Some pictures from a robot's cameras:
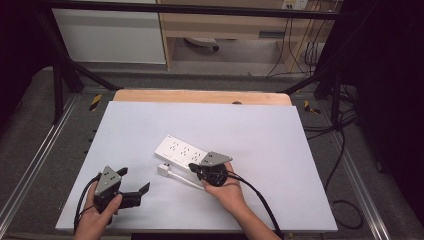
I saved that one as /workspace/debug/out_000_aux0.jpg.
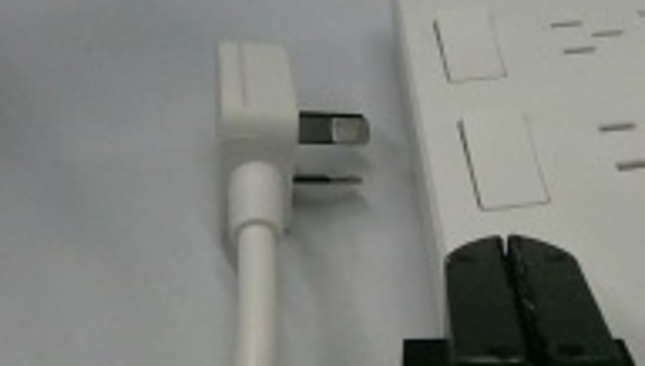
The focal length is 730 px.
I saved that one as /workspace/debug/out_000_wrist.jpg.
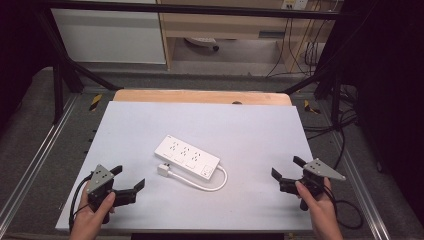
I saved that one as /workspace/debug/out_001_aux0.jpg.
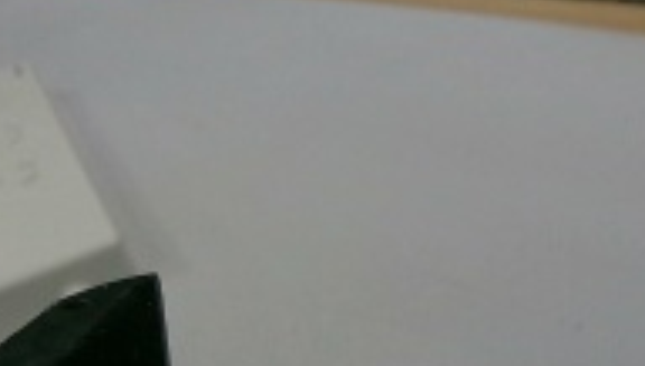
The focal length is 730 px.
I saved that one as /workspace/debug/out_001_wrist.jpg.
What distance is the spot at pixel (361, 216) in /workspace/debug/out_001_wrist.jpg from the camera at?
29.6 cm

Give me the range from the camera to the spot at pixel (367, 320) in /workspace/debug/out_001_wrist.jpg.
24.3 cm

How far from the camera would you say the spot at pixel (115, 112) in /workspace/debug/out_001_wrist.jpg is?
42.4 cm

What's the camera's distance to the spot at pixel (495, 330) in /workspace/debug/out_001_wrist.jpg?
22.7 cm

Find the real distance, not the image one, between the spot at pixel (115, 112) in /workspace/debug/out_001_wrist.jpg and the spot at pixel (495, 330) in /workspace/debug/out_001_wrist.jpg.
27.1 cm

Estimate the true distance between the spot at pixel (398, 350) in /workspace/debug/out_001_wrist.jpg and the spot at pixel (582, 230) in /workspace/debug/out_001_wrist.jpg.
8.8 cm

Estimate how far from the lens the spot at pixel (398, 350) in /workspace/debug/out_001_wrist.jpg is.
22.8 cm

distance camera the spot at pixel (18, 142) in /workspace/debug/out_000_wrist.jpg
21.9 cm

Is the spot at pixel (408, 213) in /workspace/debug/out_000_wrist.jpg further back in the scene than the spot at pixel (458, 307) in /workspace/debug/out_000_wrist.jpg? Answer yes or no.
yes

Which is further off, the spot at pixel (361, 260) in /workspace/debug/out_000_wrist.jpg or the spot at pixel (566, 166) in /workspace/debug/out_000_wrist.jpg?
the spot at pixel (361, 260) in /workspace/debug/out_000_wrist.jpg

